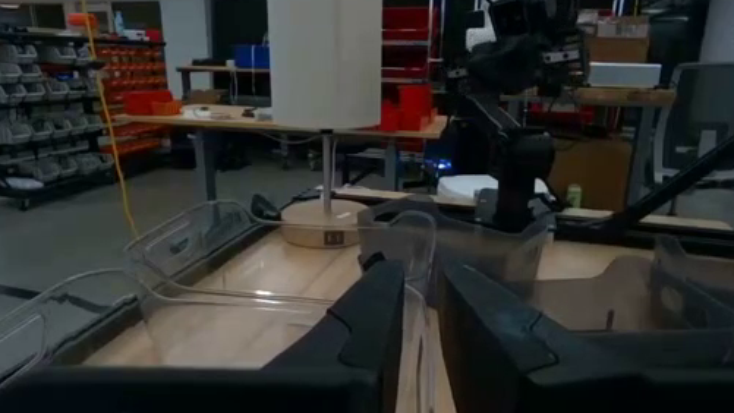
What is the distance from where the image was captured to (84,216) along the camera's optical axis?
136.19 inches

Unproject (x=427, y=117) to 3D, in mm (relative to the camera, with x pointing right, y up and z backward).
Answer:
(332, 489, -2605)

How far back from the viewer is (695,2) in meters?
4.19

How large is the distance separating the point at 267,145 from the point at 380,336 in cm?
469.5

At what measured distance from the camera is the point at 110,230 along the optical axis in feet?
10.47

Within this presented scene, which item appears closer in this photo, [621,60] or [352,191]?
[352,191]

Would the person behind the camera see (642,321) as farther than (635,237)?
No

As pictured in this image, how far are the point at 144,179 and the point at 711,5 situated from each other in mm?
5346

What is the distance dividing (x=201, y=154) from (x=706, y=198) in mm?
3243

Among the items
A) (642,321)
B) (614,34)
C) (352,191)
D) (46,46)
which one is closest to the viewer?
(642,321)

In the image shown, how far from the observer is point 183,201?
3.65 meters

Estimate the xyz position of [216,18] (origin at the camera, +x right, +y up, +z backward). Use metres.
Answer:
(-1.640, 2.048, -5.170)

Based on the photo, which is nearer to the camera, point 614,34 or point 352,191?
point 352,191

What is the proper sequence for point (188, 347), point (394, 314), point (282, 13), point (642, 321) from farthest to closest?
1. point (282, 13)
2. point (642, 321)
3. point (188, 347)
4. point (394, 314)

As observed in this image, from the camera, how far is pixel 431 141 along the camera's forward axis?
2.54 m

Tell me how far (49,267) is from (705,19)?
5509 millimetres

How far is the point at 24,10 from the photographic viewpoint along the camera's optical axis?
184.16 inches

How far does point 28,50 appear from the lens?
12.457 feet

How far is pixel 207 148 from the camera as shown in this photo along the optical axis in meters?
3.21

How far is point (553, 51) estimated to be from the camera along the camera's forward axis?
52.7cm

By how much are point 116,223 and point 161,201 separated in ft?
1.27

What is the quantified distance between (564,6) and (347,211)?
0.43m

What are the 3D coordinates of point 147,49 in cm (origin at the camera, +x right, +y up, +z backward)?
(-211.2, 151.5, -459.1)
